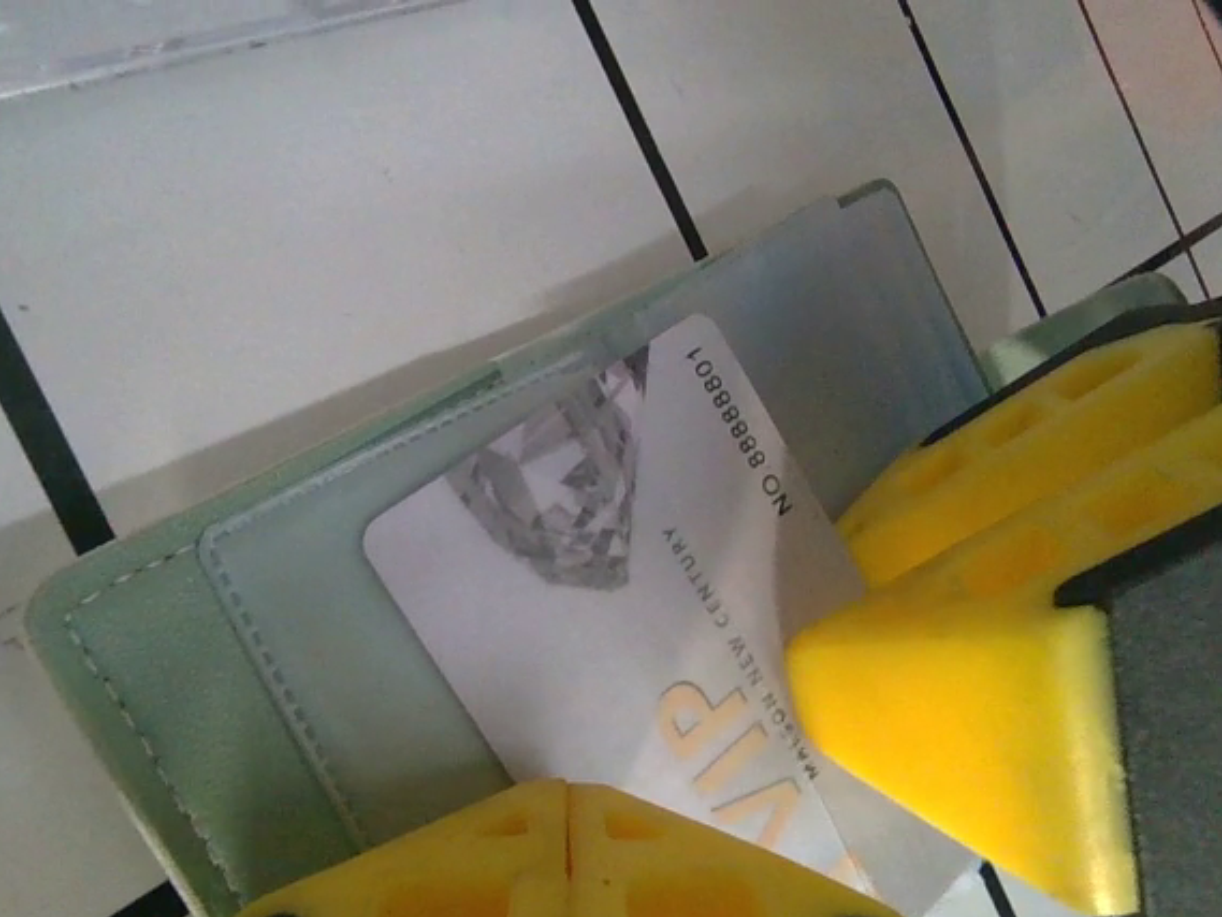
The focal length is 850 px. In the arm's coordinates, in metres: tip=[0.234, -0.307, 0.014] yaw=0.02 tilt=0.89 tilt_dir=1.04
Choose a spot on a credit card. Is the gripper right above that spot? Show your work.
Credit card: at (591, 583)
Where the gripper would land: (516, 823)
Gap right in the picture: about 0.002 m
Gap up in the picture: about 0.027 m
Picture right, in the arm's axes = (cos(yaw), sin(yaw)) = (cos(0.02), sin(0.02)) = (1.000, 0.020)
Picture up, in the arm's axes = (-sin(yaw), cos(yaw)) = (-0.020, 1.000)
Move = gap right * picture right + gap up * picture up = 0.002 * (1.000, 0.020) + 0.027 * (-0.020, 1.000) = (0.001, 0.027) m
Target = tip + move = (0.234, -0.307) + (0.001, 0.027) = (0.235, -0.280) m
Length of the move = sqrt(0.001^2 + 0.027^2) = 0.027 m
Lined up (within 0.02 m)? 0.027 >= 0.02, so no
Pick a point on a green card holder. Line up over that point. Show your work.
Green card holder: at (164, 668)
Where the gripper would land: (516, 823)
Gap right in the picture: about -0.042 m
Gap up in the picture: about 0.015 m
Picture right, in the arm's axes = (cos(yaw), sin(yaw)) = (cos(0.02), sin(0.02)) = (1.000, 0.020)
Picture up, in the arm's axes = (-sin(yaw), cos(yaw)) = (-0.020, 1.000)
Move = gap right * picture right + gap up * picture up = -0.042 * (1.000, 0.020) + 0.015 * (-0.020, 1.000) = (-0.042, 0.014) m
Target = tip + move = (0.234, -0.307) + (-0.042, 0.014) = (0.192, -0.293) m
Length of the move = sqrt((-0.042)^2 + 0.014^2) = 0.044 m
Lined up already (within 0.02 m)? 0.044 >= 0.02, so no
